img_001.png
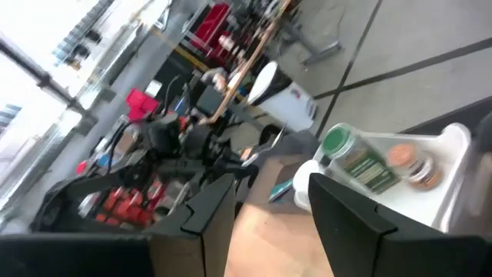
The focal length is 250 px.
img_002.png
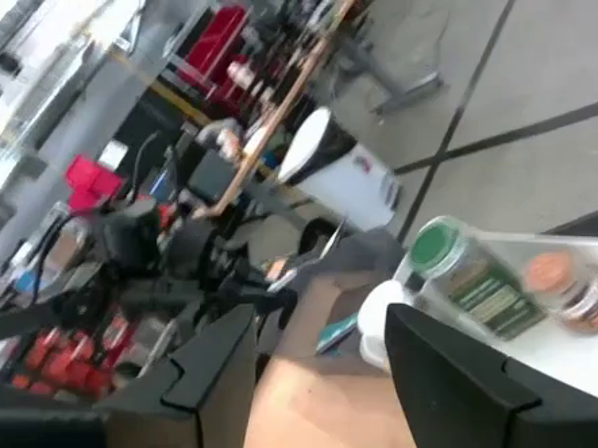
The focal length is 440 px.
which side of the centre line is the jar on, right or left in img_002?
right
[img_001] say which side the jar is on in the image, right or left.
right
